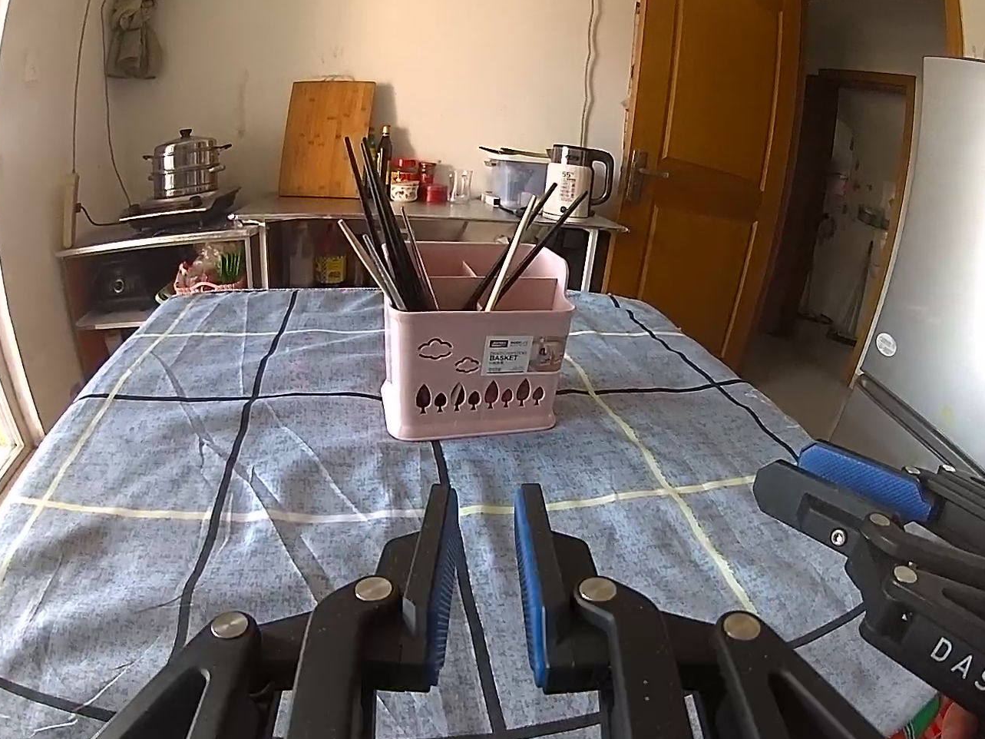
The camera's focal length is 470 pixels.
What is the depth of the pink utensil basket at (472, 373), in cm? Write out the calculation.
Actual size ≈ 14.3 cm
Opposite edges: (386, 339), (565, 346)
Size in the image = √((565 − 386)² + (346 − 339)²) = 179 px
Depth = focal length × actual size / size in the image = 470 × 14.3 / 179 = 37.5 cm
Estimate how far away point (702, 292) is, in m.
1.730
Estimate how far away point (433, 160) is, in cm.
162.3
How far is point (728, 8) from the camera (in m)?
1.173
